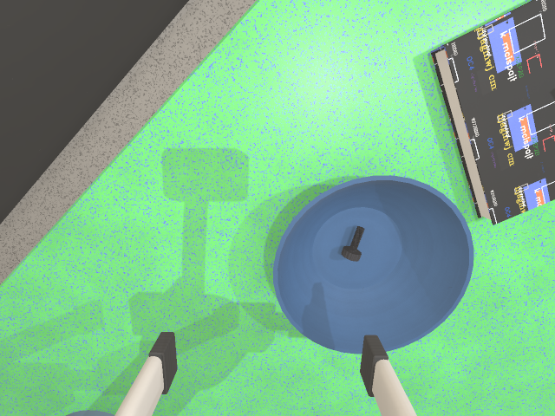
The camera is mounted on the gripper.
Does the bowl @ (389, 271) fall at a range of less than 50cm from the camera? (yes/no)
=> Yes.
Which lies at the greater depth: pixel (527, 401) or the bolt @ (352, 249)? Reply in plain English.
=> Pixel (527, 401) is more distant.
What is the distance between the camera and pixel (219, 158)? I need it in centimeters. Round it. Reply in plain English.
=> It's roughly 20cm from the lens.
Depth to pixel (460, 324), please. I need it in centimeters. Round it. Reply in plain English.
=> Roughly 25cm.
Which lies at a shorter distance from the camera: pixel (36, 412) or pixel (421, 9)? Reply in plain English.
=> Pixel (421, 9) is nearer the lens.
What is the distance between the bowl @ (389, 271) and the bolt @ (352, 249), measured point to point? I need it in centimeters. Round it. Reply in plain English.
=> Best guess: 4cm.
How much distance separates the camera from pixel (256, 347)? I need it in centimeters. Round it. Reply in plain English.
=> Approximately 25cm.
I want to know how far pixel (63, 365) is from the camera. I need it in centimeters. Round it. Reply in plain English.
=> I'd estimate 26cm.
